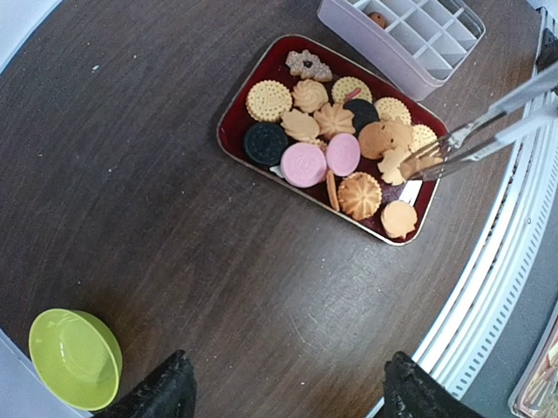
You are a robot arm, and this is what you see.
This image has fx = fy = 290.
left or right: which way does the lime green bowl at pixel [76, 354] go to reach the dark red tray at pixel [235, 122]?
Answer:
right
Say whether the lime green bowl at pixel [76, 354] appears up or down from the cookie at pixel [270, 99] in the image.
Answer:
down
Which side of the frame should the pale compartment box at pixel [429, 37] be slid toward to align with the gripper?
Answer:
left
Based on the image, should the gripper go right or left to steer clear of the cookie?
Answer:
right
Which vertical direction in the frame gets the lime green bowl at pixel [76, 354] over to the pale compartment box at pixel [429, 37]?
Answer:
up
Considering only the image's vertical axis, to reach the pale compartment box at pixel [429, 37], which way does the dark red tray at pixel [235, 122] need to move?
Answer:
up
